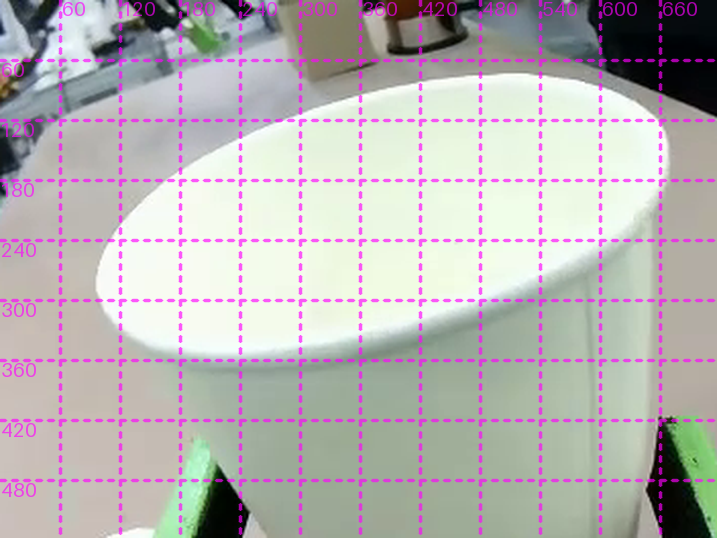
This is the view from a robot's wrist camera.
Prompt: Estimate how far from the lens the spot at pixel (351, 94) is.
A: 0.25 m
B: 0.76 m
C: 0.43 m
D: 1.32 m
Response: B

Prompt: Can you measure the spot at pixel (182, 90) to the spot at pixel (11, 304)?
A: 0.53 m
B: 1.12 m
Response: A

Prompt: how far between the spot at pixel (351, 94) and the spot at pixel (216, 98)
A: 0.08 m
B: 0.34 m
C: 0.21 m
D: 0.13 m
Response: C

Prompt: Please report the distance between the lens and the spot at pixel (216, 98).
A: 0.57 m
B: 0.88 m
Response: B

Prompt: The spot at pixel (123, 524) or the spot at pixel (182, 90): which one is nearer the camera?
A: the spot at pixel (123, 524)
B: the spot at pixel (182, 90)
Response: A

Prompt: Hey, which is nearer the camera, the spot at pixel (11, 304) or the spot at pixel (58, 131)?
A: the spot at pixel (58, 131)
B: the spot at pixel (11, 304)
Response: B

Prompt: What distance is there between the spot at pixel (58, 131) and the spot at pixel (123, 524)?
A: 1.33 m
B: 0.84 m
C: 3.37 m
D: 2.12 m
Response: B

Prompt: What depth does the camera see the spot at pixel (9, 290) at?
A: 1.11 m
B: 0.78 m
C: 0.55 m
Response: C

